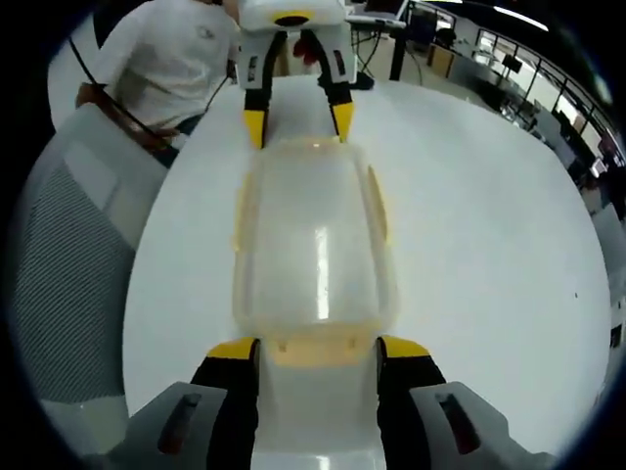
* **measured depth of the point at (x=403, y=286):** 14.0 centimetres
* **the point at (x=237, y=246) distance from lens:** 15.5 centimetres
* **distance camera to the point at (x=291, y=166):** 19.3 centimetres
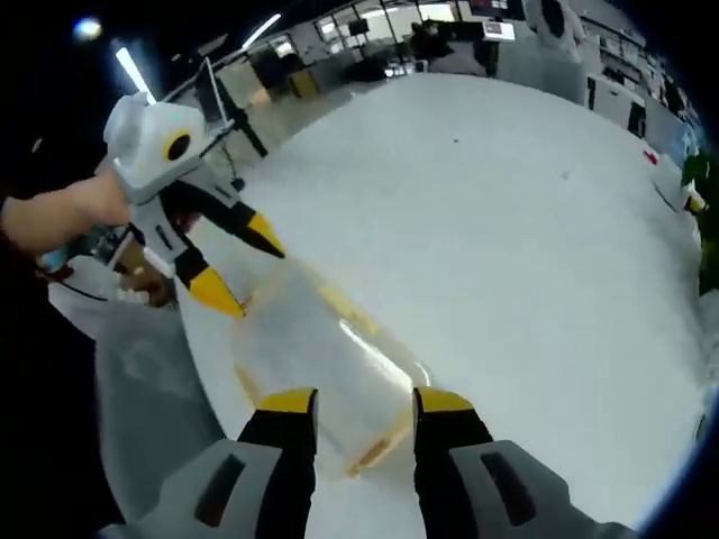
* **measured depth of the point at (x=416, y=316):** 23.7 centimetres
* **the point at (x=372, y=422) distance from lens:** 19.4 centimetres
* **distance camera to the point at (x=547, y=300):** 19.6 centimetres
